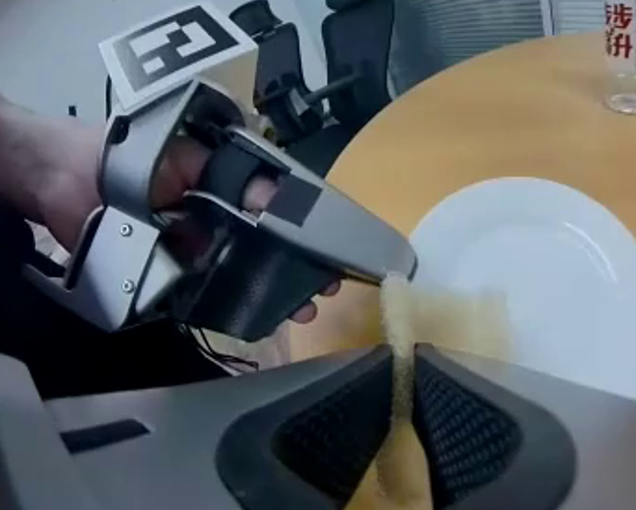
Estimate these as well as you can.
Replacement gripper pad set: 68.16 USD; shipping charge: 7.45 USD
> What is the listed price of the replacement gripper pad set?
The replacement gripper pad set is listed at 68.16 USD.
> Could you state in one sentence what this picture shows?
The picture shows a person using a hand-held gripper device near a yellow item and a white plate on a table.
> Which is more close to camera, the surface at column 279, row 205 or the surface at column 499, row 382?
The surface at column 499, row 382.
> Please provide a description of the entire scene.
A hand wearing a grey gripper device with a black-and-white square marker reaches over a round wooden table that holds a white plate. A soft-looking yellow item is near the tip of the device, and the dark jaws of another gripper appear in the foreground. Dark office chairs are visible in the background.
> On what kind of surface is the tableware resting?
It is resting on a light brown, wood-toned table with a curved edge.
